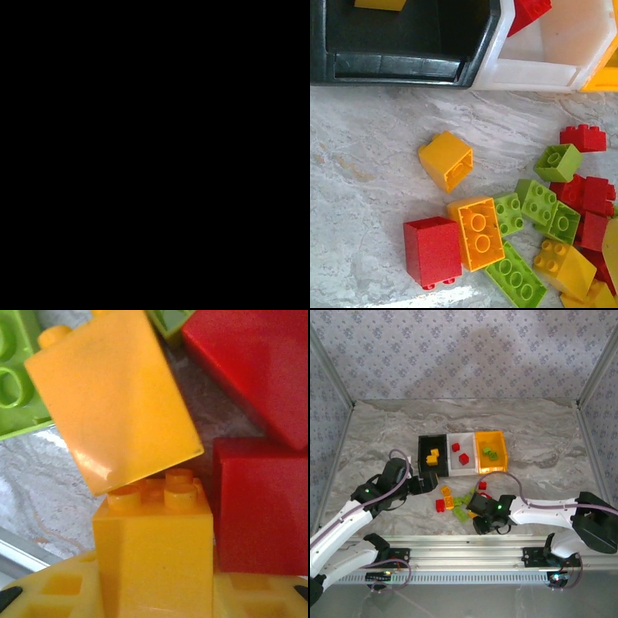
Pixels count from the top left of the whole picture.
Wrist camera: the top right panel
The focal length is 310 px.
<question>width of the red brick at (431, 250)? Tell me briefly.</question>
<answer>That'd be about 4.2 centimeters.</answer>
